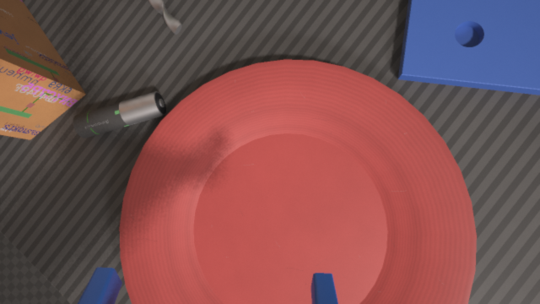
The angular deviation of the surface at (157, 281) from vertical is 79 degrees.
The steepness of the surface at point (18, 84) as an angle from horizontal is 90 degrees.
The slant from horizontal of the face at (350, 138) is 19 degrees.
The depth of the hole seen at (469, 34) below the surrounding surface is 7 mm.
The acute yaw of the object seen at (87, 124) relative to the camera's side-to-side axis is 14 degrees.
